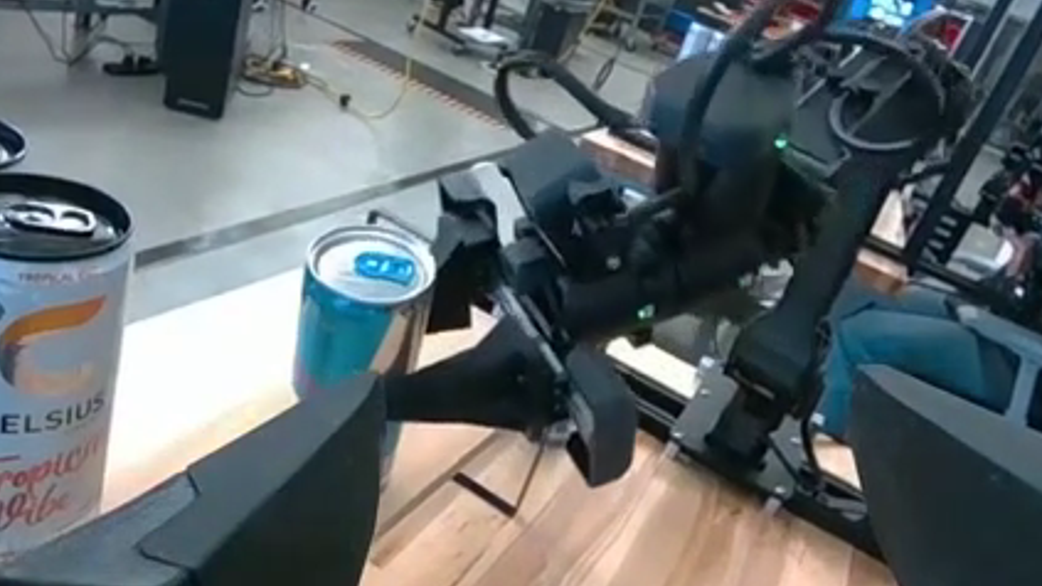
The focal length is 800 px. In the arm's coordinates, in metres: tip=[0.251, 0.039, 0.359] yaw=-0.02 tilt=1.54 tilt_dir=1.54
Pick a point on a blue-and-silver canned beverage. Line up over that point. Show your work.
Blue-and-silver canned beverage: pixel (370, 262)
Where the gripper would land: below the image
Error right in the image ≈ -0.058 m
Error up in the image ≈ 0.232 m
Image right, in the arm's axes = (cos(yaw), sin(yaw)) = (cos(-0.02), sin(-0.02)) = (1.000, -0.020)
Image up, in the arm's axes = (-sin(yaw), cos(yaw)) = (0.020, 1.000)
Move = error right * image right + error up * image up = -0.058 * (1.000, -0.020) + 0.232 * (0.020, 1.000) = (-0.053, 0.233) m
Goal = tip + move = (0.251, 0.039) + (-0.053, 0.233) = (0.198, 0.272) m
Length of the move = sqrt((-0.053)^2 + 0.233^2) = 0.239 m
Lined up before the move (within 0.02 m)? 0.239 >= 0.02, so no
